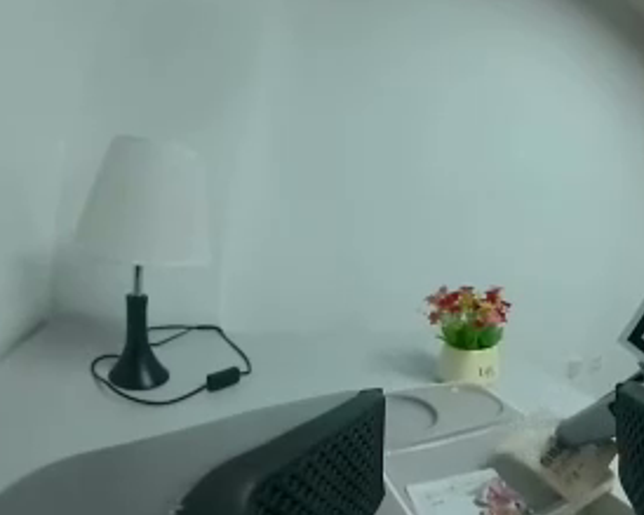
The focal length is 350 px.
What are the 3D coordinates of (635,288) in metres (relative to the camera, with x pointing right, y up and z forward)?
(1.639, -0.238, 1.415)

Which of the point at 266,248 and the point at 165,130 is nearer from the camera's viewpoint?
the point at 165,130

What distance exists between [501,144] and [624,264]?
1.025 metres

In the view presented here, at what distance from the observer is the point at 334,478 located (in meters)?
0.078

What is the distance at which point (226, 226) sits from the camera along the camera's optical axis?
2.835 feet

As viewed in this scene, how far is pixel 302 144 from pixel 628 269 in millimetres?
1707

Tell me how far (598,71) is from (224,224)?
1.689 meters

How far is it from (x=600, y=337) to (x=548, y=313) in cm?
45.9

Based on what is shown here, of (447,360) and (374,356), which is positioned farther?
(374,356)

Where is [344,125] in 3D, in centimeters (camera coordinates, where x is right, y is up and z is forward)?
(4.9, 39.4, 106.2)

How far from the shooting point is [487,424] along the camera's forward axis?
1.225 feet

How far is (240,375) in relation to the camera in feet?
2.218

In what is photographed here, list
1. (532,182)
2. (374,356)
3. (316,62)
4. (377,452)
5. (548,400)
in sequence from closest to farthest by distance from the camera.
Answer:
(377,452) → (548,400) → (374,356) → (316,62) → (532,182)

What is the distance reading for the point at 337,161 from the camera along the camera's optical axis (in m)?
1.077

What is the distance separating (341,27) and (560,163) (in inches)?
40.39

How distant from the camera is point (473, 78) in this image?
109.3cm

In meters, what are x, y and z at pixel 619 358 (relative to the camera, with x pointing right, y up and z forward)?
(1.543, -0.647, 1.472)

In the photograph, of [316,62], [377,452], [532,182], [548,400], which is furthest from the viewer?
[532,182]

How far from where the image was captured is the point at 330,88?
1.038 m

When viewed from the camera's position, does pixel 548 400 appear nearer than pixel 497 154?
Yes

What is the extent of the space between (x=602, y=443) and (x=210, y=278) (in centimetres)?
80.8

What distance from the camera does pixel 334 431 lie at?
7.9 centimetres

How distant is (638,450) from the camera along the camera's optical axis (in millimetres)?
58
